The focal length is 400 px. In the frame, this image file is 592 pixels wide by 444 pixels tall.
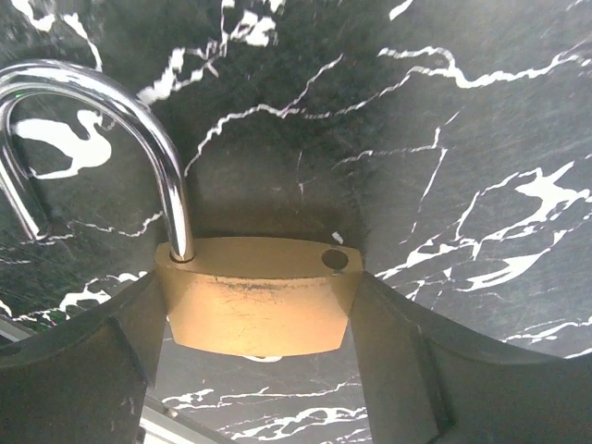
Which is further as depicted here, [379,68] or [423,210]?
[423,210]

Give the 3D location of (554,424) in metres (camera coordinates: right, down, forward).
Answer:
(0.031, 0.025, 0.051)

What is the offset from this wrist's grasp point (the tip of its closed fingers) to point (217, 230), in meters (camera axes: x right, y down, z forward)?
(-0.007, -0.016, -0.015)

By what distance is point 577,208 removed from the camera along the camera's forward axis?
0.131 m

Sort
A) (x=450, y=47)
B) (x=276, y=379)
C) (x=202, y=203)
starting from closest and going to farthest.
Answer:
1. (x=450, y=47)
2. (x=202, y=203)
3. (x=276, y=379)

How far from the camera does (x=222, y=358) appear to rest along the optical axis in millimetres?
196

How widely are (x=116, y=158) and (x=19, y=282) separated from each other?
8.2 centimetres

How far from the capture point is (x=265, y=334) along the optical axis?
0.135m

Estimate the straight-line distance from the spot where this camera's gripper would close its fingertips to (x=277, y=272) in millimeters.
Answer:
29

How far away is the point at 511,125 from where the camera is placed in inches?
4.31

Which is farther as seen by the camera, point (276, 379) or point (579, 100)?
point (276, 379)

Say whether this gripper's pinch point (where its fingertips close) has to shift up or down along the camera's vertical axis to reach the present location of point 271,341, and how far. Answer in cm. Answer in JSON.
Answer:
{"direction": "down", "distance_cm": 2.2}

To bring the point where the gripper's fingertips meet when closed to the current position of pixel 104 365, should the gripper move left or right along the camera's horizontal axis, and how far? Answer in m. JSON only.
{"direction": "left", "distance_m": 0.022}

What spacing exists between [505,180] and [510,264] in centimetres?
4.2

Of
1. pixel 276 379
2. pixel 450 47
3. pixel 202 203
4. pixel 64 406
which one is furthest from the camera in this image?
pixel 276 379

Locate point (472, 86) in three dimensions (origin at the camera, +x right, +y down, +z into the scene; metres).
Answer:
(0.043, -0.033, 0.101)

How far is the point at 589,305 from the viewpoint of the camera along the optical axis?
0.169 metres

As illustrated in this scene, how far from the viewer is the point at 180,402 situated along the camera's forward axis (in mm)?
236

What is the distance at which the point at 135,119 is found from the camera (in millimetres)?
96

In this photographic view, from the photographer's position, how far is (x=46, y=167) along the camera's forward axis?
0.113 meters

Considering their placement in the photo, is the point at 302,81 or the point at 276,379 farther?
the point at 276,379

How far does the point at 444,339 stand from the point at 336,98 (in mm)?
61

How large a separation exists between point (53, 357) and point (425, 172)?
103 mm

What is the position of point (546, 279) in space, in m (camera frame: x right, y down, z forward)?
(0.094, 0.022, 0.157)

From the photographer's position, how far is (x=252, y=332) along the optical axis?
13.4 centimetres

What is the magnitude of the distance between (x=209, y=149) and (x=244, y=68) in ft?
0.083

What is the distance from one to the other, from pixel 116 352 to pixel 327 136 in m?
0.076
